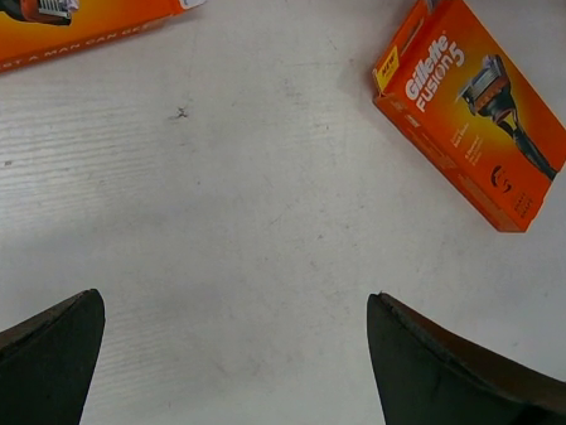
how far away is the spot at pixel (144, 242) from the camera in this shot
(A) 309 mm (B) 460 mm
(A) 309 mm
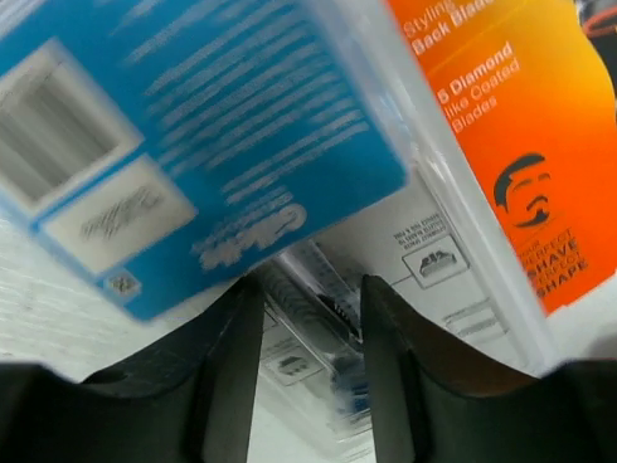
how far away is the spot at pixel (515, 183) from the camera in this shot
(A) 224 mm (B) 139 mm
(B) 139 mm
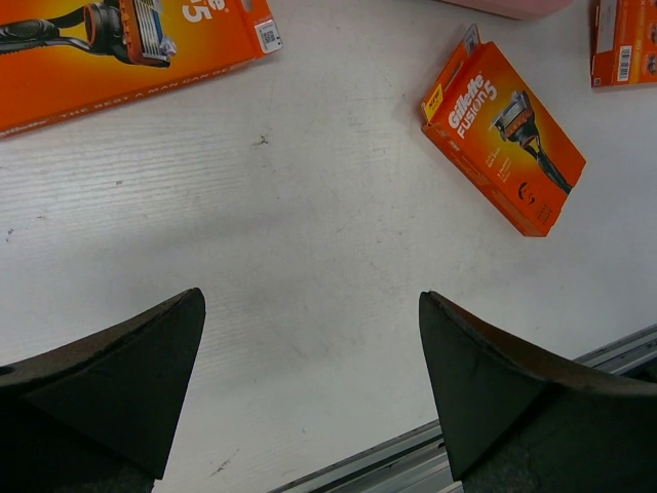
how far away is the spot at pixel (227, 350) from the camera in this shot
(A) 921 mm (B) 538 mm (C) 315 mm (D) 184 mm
(C) 315 mm
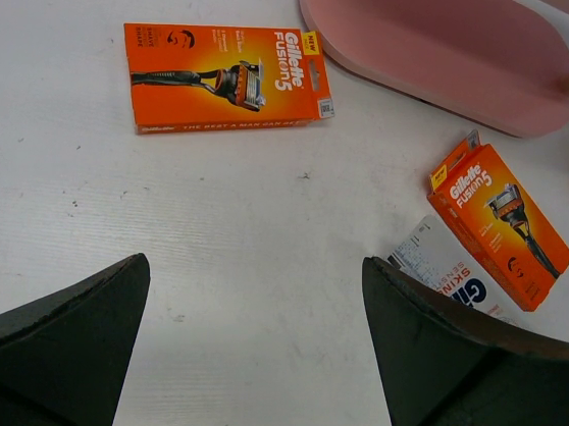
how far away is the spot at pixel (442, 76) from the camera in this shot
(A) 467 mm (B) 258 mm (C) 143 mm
(A) 467 mm
